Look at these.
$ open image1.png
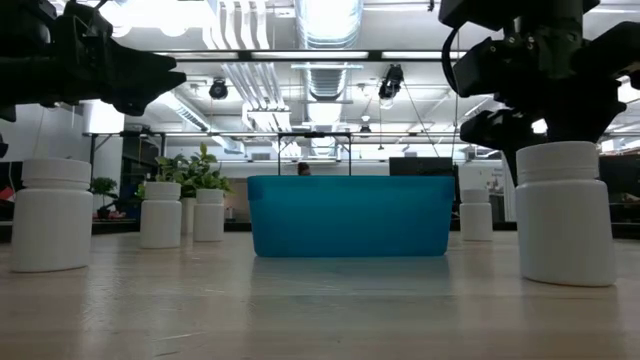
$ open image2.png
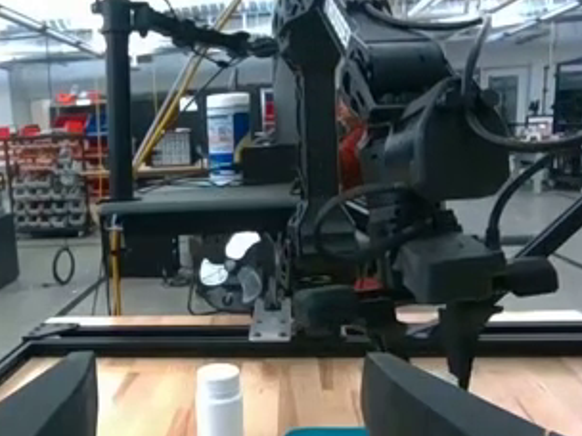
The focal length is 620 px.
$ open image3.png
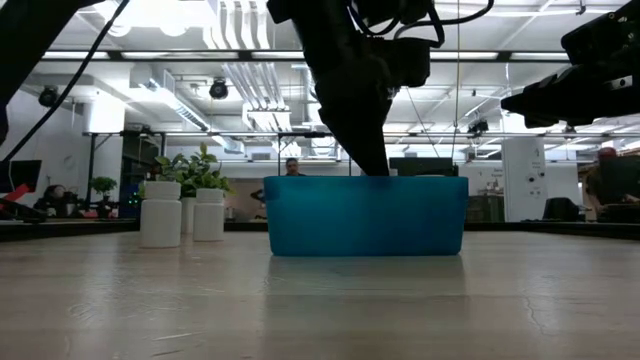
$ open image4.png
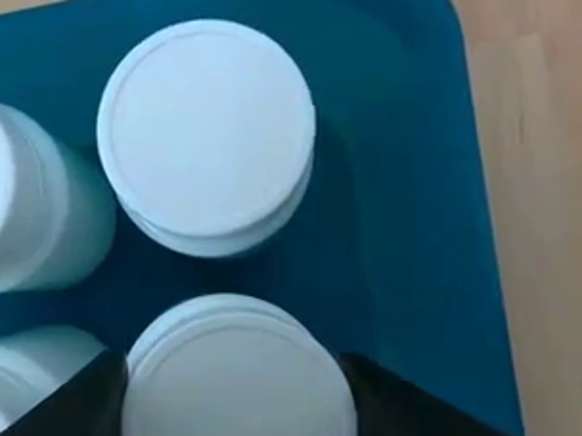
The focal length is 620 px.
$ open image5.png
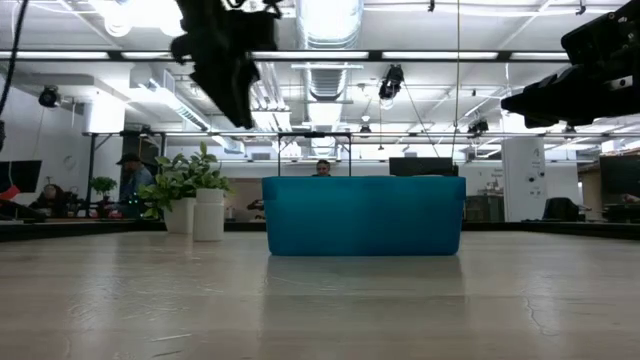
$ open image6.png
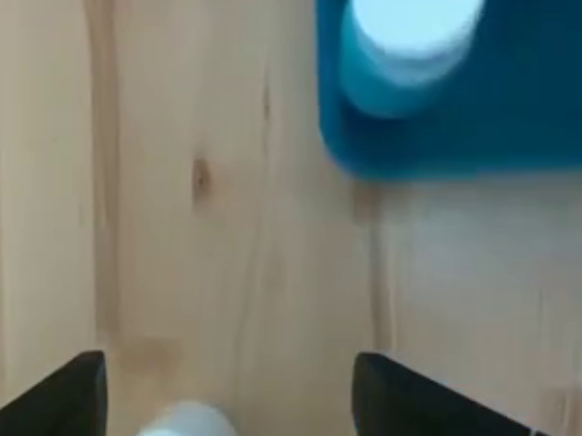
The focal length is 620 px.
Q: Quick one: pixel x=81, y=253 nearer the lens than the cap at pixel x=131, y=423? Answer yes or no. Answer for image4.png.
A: No.
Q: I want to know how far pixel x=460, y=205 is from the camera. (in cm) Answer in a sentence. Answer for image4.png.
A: By my estimate, pixel x=460, y=205 is 16.4 cm from the camera.
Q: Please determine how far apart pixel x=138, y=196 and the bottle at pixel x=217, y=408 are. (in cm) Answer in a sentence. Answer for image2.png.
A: The 3D distance between pixel x=138, y=196 and the bottle at pixel x=217, y=408 comes to 73.9 cm.
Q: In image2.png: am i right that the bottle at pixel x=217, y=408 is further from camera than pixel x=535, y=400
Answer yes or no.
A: No.
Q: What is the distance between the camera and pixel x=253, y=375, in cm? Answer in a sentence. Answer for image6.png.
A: From the lens, pixel x=253, y=375 is about 28.7 cm away.
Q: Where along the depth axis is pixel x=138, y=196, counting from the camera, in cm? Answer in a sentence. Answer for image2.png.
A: Pixel x=138, y=196 appears at a camera distance of 116.4 cm.
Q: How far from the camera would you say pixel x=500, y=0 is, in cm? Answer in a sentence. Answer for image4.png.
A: Along the camera's viewing axis, pixel x=500, y=0 is 18.1 cm out.
